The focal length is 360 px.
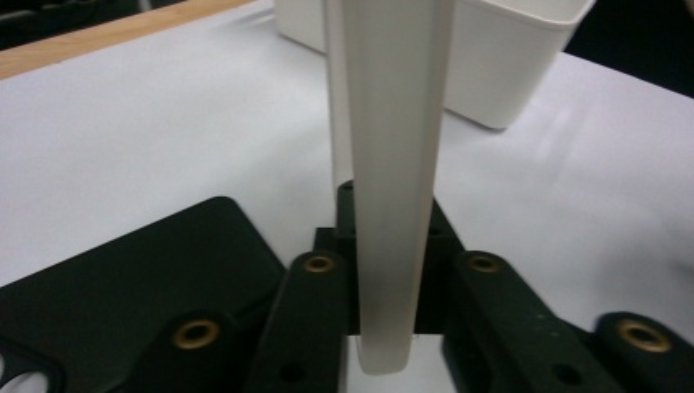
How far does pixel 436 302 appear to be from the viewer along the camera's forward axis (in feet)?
0.279

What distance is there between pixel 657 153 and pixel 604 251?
14.9 centimetres

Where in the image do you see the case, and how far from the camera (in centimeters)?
(393,164), 5.9 centimeters

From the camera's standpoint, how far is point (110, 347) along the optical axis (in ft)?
0.494

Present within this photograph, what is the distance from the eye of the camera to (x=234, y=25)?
39.2 cm

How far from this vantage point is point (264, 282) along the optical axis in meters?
0.179

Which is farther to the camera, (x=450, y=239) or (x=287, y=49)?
(x=287, y=49)

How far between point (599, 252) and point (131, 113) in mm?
346

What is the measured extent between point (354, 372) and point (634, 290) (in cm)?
17.5

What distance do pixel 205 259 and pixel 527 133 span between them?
27.4 cm

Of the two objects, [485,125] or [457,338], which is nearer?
[457,338]

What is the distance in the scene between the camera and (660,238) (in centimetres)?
23.9

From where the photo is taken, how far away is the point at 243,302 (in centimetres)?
17.1

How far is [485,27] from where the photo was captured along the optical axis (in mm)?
250

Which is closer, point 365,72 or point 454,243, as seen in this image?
point 365,72

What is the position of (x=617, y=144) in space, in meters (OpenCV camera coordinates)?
(0.237, -0.046, 0.308)

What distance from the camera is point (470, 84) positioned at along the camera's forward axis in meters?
0.283

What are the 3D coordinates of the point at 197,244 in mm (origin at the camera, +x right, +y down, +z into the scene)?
(-80, 25, 189)
